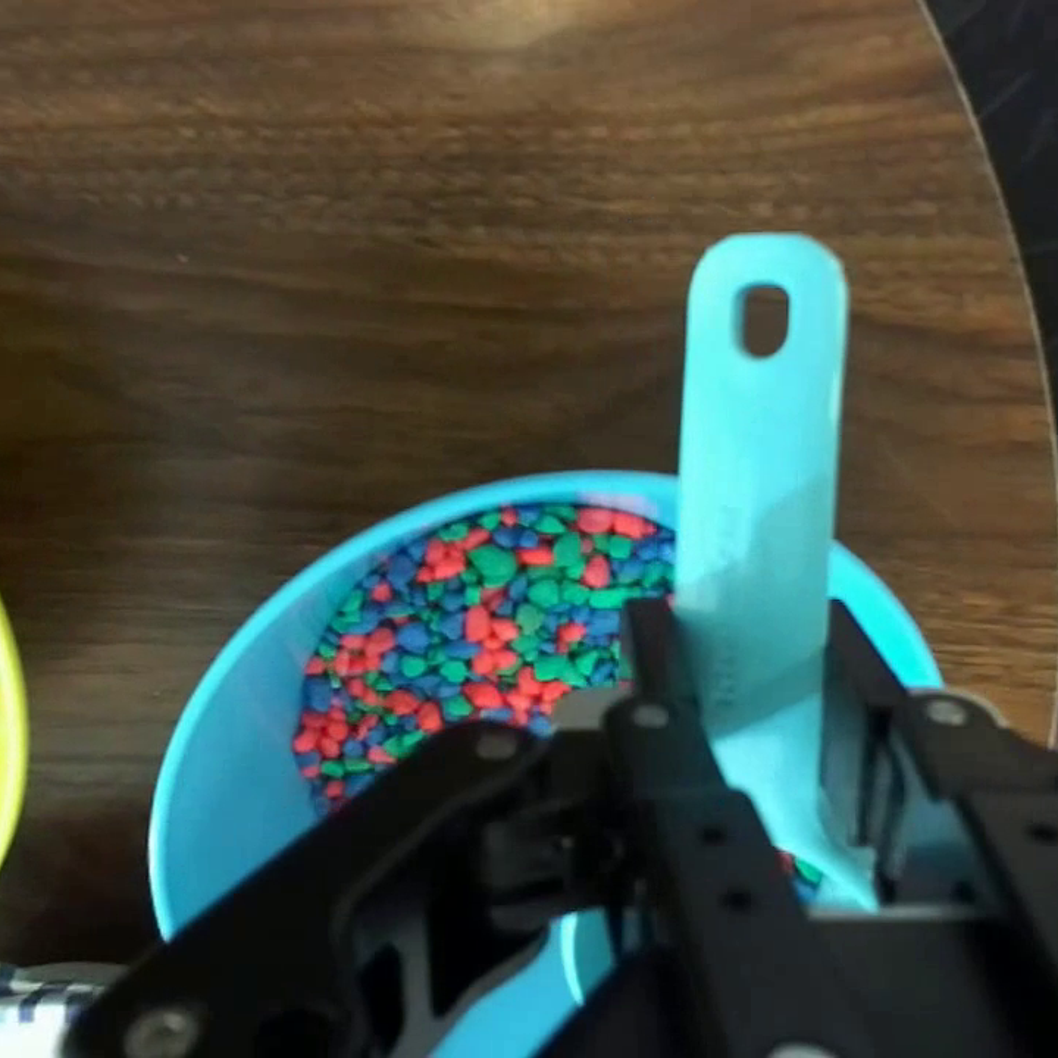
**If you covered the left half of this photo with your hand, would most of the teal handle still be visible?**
yes

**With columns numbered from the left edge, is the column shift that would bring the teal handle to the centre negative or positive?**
negative

